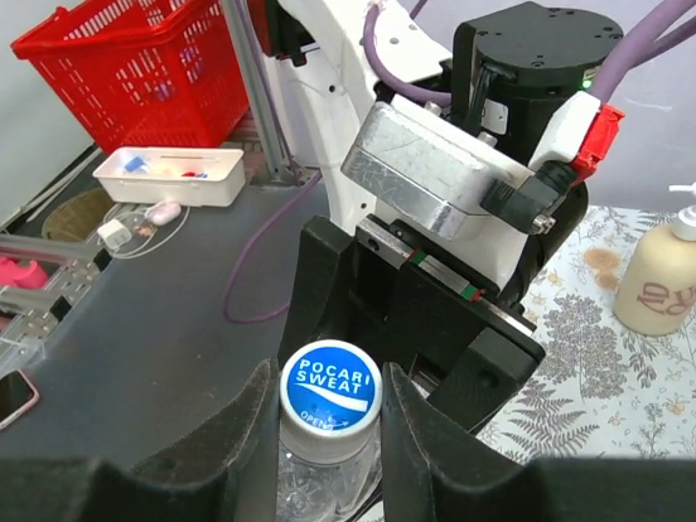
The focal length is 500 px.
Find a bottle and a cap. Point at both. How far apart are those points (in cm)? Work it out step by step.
Bottle: pixel (675, 259), depth ≈ 50.8 cm
Cap: pixel (330, 390), depth ≈ 13.1 cm
Offset across the image ≈ 35.7 cm
Depth offset = 50.8 - 13.1 = 37.7 cm
Straight-line distance = sqrt(offset across the image^2 + depth offset^2) = sqrt(35.7^2 + 37.7^2) = 51.9 cm
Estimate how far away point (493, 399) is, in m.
0.176
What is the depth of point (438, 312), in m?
0.192
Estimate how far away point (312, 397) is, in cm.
13.0
